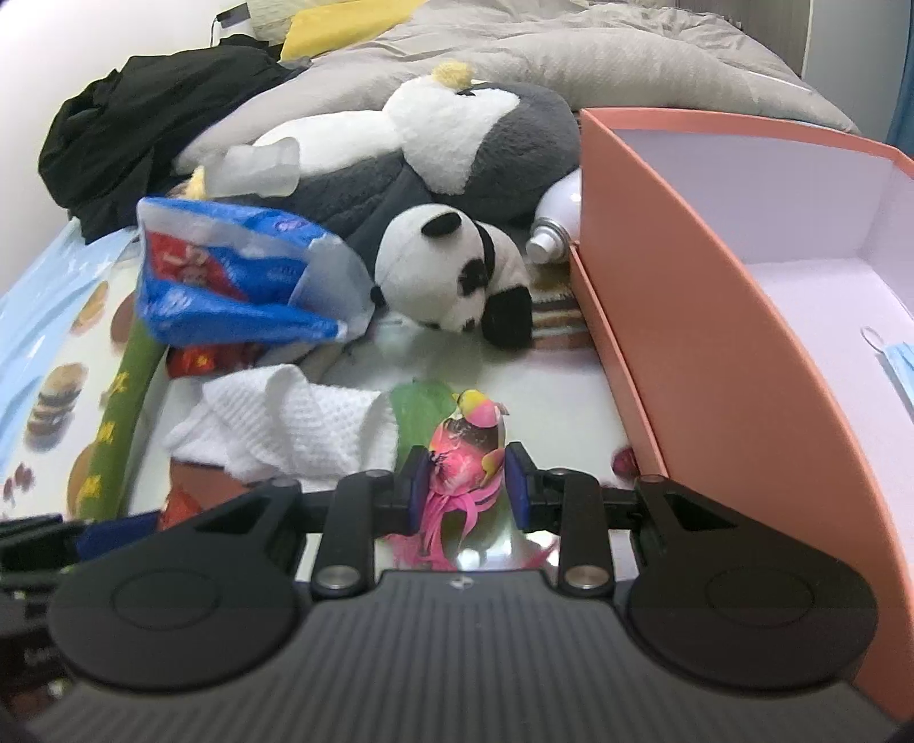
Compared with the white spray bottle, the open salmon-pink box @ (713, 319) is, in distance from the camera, closer.
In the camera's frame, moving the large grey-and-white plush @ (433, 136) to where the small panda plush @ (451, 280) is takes 0.5 in to the right, 4.2 in down and 2.3 in back.
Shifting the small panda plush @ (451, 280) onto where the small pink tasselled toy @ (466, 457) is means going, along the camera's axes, 0.3 in to the right, 2.6 in down and 2.1 in back.
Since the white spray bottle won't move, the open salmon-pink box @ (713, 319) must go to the left in the image to meet it.
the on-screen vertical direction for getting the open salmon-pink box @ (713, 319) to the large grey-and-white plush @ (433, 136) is up
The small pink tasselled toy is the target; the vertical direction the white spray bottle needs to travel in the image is down.
